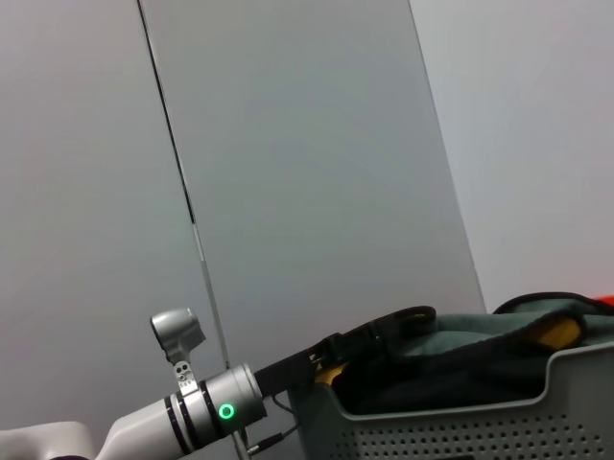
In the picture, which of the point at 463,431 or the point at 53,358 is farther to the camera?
the point at 53,358

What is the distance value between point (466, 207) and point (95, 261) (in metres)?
0.551

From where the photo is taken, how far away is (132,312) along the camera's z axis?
803 mm

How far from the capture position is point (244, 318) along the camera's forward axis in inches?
32.87

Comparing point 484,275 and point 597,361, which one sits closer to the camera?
point 597,361

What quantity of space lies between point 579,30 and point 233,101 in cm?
46.2

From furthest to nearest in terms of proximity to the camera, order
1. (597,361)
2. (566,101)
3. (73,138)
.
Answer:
(73,138) → (566,101) → (597,361)

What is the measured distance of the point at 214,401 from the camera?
0.518m

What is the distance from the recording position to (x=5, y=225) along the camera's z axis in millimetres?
777

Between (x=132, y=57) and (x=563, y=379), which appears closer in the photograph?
(x=563, y=379)

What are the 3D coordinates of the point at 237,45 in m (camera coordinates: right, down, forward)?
(-0.112, -0.276, 0.863)

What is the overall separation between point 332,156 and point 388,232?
14.5cm

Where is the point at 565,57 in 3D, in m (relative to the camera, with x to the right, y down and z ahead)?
(0.297, -0.207, 0.692)

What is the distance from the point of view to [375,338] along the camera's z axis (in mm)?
620

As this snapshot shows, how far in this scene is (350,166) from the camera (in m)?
0.890

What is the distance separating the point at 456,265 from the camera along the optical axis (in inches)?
36.01

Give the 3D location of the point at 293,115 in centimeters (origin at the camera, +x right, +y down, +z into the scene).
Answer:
(-3.1, -17.6, 87.5)

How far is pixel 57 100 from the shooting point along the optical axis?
80.2 cm

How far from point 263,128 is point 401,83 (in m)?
0.236

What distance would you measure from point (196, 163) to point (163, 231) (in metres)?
0.108

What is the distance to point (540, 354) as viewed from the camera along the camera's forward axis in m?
0.550

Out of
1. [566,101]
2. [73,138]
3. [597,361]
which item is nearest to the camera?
[597,361]

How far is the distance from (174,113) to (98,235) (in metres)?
0.202
